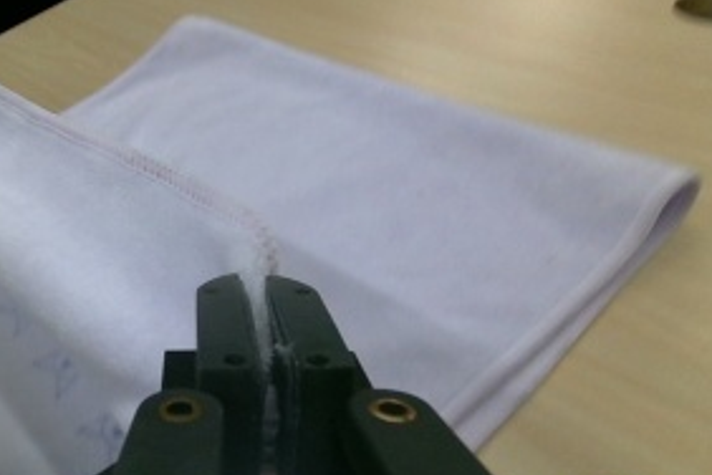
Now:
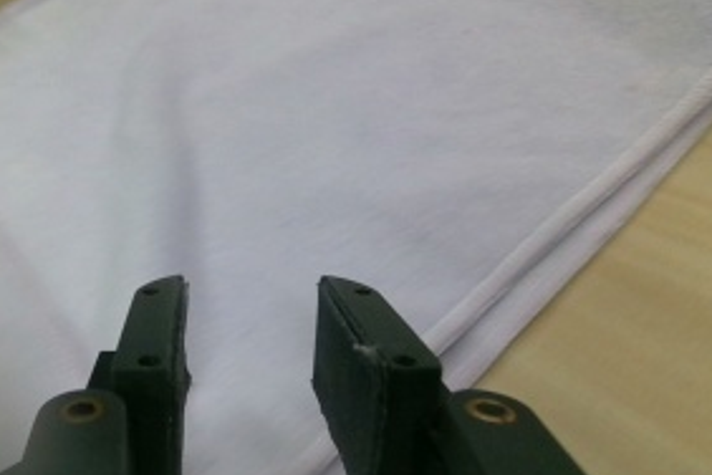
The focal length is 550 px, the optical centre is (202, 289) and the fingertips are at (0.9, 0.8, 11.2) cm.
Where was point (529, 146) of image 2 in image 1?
[464, 309]
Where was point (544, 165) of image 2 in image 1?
[474, 328]
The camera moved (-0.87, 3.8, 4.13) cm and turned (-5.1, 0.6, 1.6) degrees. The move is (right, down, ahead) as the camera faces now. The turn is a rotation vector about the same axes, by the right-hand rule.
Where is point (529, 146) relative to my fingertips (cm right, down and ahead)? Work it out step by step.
Same point in image 1: (464, 309)
Lens distortion: small
With the camera's turn undone = (464, 309) rotated by (5.1, -0.6, -1.6) degrees = (457, 253)
Parallax in y = 253 - 146 = 107 px
Pixels from centre = 253 - 289 = -36 px
Depth = (focal length * move down - pixels from centre * move ahead) / parallax = (550 * 3.8 - (-36) * 4.13) / 107 = (2090 - (-148.68)) / 107 = 2238.68 / 107 = 20.9 cm
Right of the camera ≈ 12.6 cm
Down from the camera ≈ -5.5 cm
From the fingertips = (right, down, depth) - fingertips = (12.6, -5.5, 20.9) - (0.9, 0.8, 11.2) = (11.7, -6.3, 9.7) cm
Would the fingertips close on that exact spot? no
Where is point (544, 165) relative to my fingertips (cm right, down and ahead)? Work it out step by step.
Same point in image 1: (474, 328)
Lens distortion: small
With the camera's turn undone = (474, 328) rotated by (5.1, -0.6, -1.6) degrees = (467, 271)
Parallax in y = 271 - 165 = 106 px
Pixels from centre = 271 - 289 = -18 px
Depth = (focal length * move down - pixels from centre * move ahead) / parallax = (550 * 3.8 - (-18) * 4.13) / 106 = (2090 - (-74.34)) / 106 = 2164.34 / 106 = 20.4 cm
Right of the camera = (x - centre x) * depth / focal length = (544 - 202) * 20.4 / 550 = 12.7 cm
Down from the camera = (y - centre y) * depth / focal length = (165 - 289) * 20.4 / 550 = -4.6 cm
From the fingertips = (right, down, depth) - fingertips = (12.7, -4.6, 20.4) - (0.9, 0.8, 11.2) = (11.8, -5.4, 9.2) cm
Would the fingertips close on that exact spot? no
